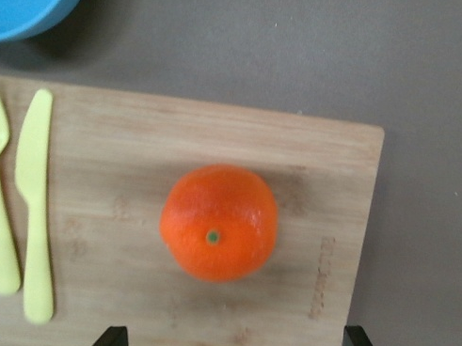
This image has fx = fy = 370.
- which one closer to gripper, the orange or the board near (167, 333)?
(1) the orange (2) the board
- 1
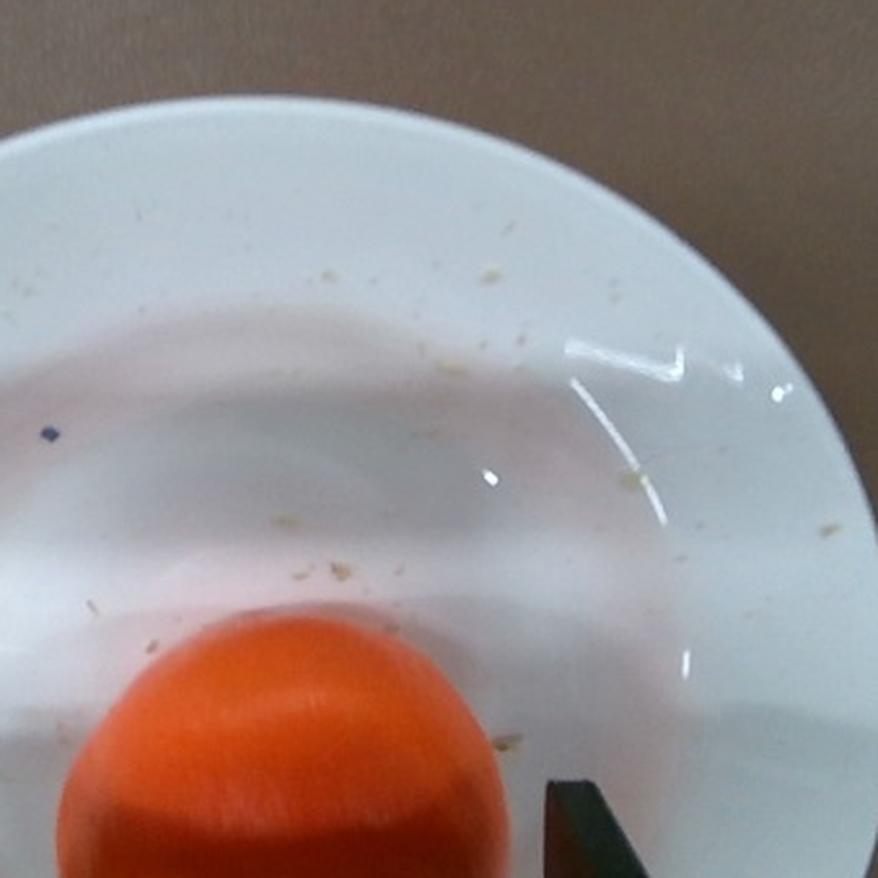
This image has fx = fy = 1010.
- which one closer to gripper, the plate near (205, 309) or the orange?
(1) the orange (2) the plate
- 1
